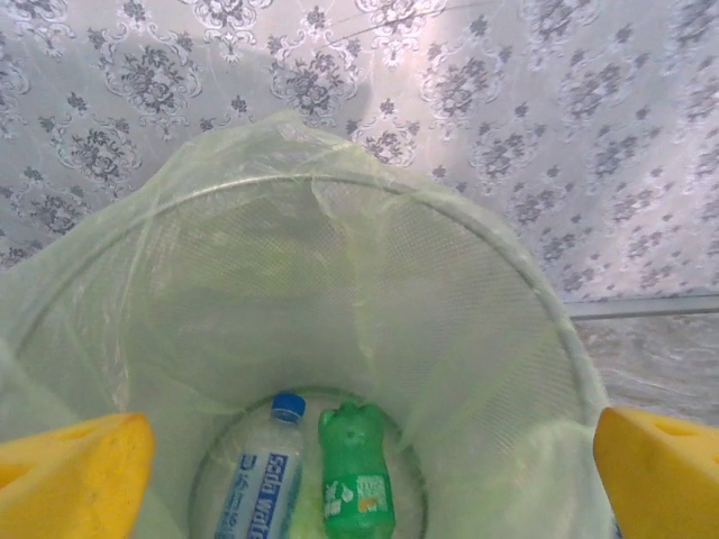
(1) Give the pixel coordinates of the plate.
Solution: not in the image
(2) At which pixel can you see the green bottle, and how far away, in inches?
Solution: column 356, row 499, 14.0 inches
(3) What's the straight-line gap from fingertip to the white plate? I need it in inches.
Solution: can't see any white plate
